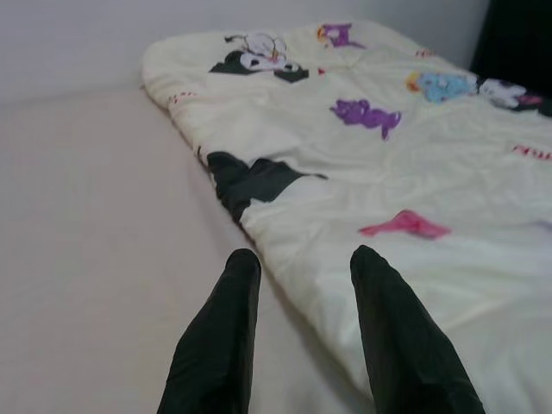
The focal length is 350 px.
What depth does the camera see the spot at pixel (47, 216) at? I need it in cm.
42.0 centimetres

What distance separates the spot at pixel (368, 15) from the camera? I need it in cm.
89.8 centimetres

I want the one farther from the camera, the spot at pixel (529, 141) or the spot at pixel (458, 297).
the spot at pixel (529, 141)

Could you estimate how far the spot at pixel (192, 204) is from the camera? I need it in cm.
43.0 centimetres

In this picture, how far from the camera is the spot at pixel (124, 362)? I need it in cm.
27.9 centimetres

